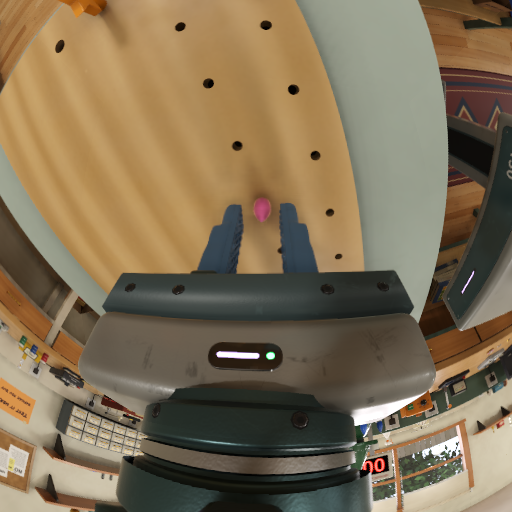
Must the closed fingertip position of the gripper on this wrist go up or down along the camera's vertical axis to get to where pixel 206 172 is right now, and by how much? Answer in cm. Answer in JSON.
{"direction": "up", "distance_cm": 3.4}

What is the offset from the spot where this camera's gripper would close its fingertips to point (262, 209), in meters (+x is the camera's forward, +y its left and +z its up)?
(-0.003, -0.001, 0.004)

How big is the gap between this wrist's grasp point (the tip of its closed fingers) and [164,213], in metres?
0.086

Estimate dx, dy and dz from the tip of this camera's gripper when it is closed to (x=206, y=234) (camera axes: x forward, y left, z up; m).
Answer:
(0.035, 0.048, -0.010)

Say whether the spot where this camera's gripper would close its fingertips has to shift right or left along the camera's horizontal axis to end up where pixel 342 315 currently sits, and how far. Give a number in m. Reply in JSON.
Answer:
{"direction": "right", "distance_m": 0.022}

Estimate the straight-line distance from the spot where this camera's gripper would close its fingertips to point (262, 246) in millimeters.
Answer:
46

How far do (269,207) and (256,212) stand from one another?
0.011 meters

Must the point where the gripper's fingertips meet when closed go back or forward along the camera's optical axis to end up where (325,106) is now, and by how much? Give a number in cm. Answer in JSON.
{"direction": "back", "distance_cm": 3.8}

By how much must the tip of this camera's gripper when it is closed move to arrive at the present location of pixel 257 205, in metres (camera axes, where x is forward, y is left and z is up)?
(0.001, 0.003, 0.008)

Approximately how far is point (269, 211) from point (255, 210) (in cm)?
1.0

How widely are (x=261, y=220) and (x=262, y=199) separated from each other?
2.2 centimetres

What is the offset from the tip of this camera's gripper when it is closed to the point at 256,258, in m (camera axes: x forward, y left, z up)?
(0.050, 0.003, -0.031)

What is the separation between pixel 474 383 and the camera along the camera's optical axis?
0.742 m

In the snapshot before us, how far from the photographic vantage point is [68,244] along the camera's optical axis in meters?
0.210

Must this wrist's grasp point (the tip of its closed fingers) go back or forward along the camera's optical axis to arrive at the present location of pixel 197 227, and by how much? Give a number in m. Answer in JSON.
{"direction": "forward", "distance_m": 0.030}

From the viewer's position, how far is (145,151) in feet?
0.482

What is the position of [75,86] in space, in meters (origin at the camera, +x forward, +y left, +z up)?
(0.103, 0.145, 0.136)

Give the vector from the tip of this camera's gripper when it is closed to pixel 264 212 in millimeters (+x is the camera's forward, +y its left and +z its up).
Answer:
(-4, -2, 2)

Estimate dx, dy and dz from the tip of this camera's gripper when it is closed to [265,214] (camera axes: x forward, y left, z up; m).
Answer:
(-0.004, -0.003, 0.000)

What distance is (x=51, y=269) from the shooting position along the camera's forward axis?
117.1 centimetres
